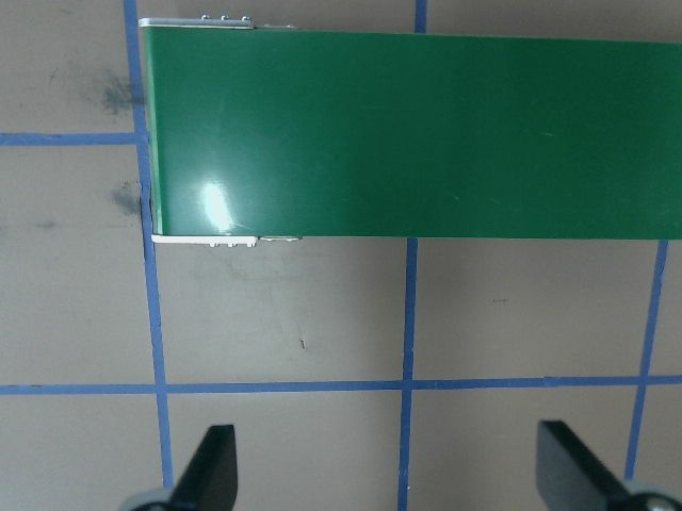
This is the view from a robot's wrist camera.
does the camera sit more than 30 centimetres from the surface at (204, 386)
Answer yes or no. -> Yes
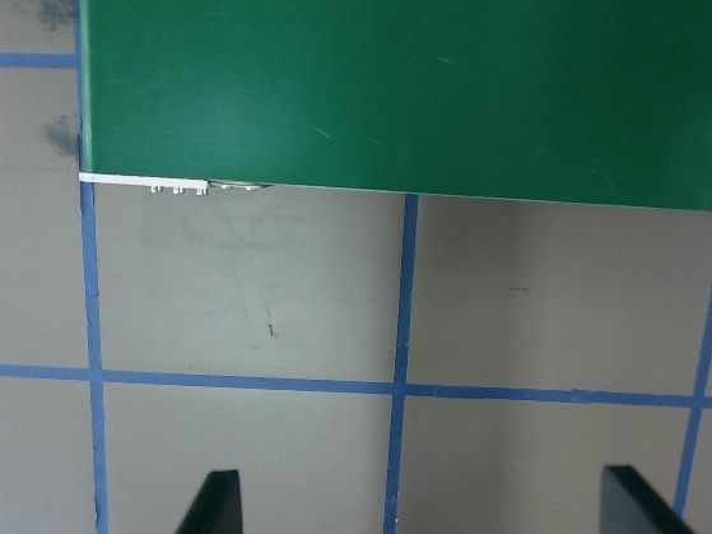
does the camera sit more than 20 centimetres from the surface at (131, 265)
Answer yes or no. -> Yes
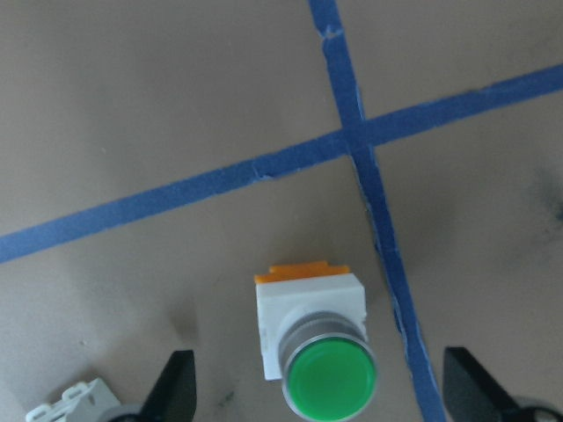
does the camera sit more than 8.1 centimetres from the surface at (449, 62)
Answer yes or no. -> Yes
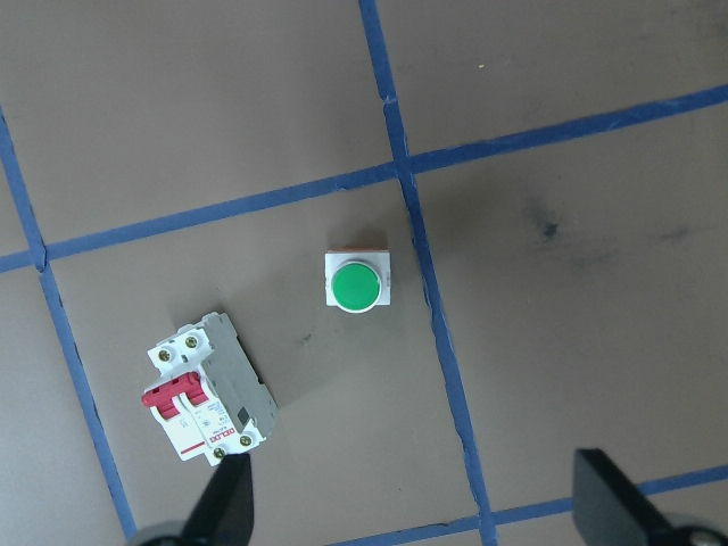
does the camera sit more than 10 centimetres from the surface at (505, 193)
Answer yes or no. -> Yes
